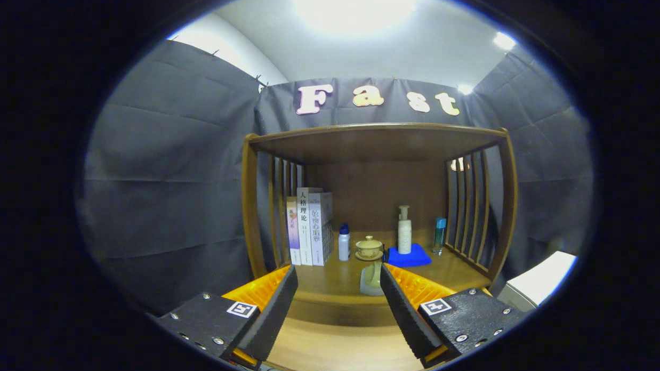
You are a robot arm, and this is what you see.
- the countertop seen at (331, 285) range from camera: 34.4 centimetres.
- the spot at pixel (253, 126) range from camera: 123.4 centimetres.
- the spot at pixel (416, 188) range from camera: 57.9 centimetres.
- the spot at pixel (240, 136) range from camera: 109.2 centimetres.
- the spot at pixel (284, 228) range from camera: 45.1 centimetres.
